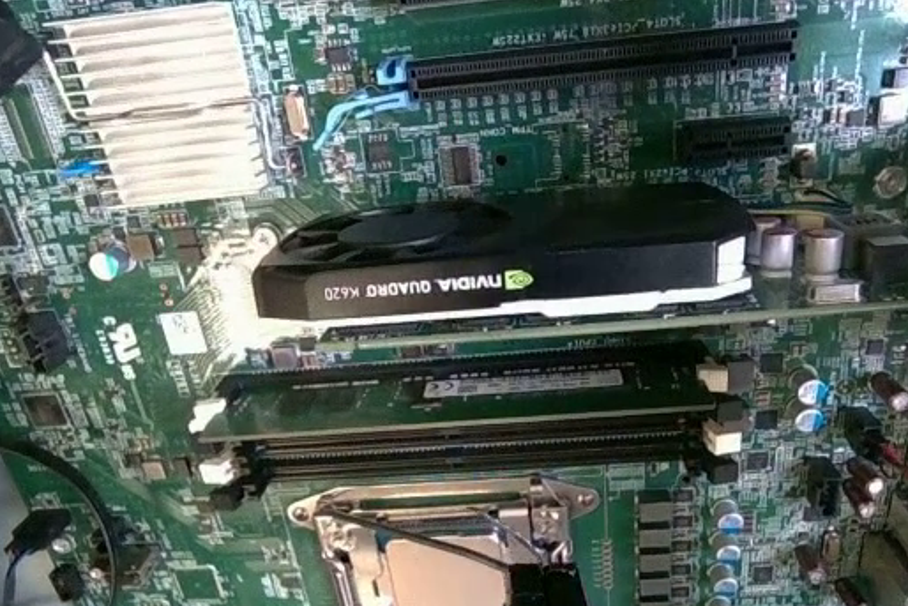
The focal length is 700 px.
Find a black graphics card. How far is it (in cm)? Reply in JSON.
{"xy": [506, 262], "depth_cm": 11.9}
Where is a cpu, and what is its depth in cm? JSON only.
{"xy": [430, 585], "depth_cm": 23.4}
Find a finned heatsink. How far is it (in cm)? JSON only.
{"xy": [161, 99], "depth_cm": 16.9}
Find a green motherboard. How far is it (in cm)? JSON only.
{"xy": [154, 387], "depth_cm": 21.5}
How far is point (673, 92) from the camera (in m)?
0.170
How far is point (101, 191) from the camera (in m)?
0.187
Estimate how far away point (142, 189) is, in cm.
17.7
